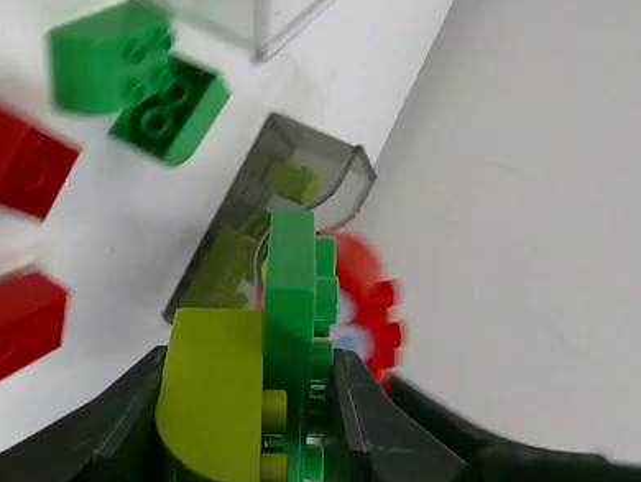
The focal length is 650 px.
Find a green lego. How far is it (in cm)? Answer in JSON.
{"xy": [109, 56], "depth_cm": 23.4}
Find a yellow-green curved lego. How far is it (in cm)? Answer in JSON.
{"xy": [216, 408], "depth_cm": 11.5}
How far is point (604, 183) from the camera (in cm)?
67.9
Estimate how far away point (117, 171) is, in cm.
30.6
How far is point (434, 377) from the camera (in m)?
0.76
